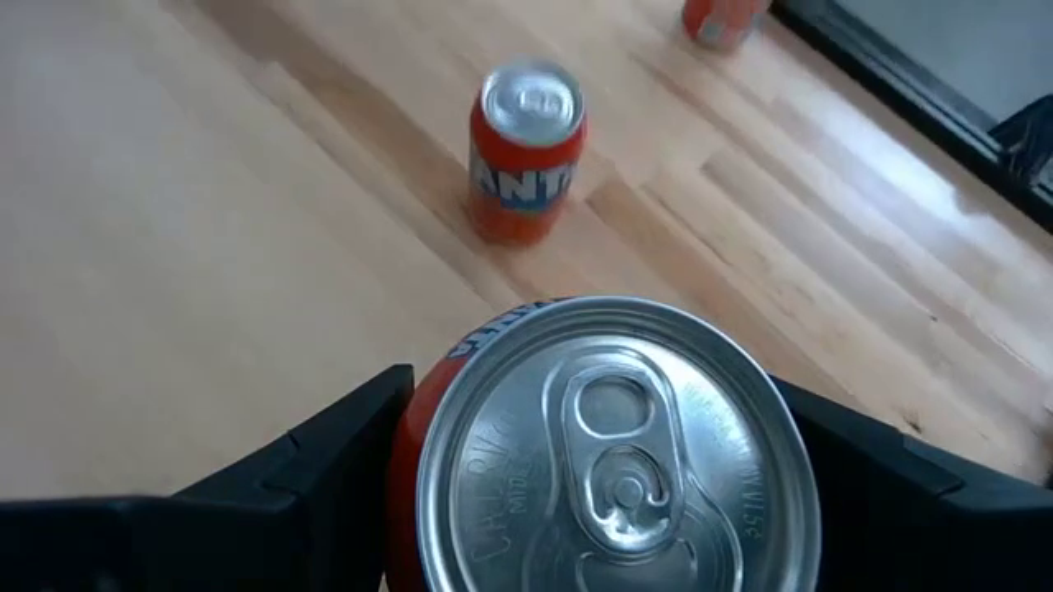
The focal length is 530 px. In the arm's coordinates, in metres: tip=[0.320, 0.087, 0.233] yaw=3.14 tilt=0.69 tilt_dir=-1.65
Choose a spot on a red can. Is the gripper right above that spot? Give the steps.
Red can: pixel (609, 444)
Where the gripper would land: (587, 387)
Error right in the image ≈ -0.004 m
Error up in the image ≈ -0.014 m
Image right, in the arm's axes = (cos(yaw), sin(yaw)) = (cos(3.14), sin(3.14)) = (-1.000, 0.002)
Image up, in the arm's axes = (-sin(yaw), cos(yaw)) = (-0.002, -1.000)
Move = error right × image right + error up × image up = -0.004 × (-1.000, 0.002) + (-0.014) × (-0.002, -1.000) = (0.004, 0.014) m
Goal = tip + move = (0.320, 0.087) + (0.004, 0.014) = (0.324, 0.101) m
Length of the move = √(0.004² + 0.014²) = 0.015 m
Lined up (within 0.02 m)? 0.015 < 0.02, so yes
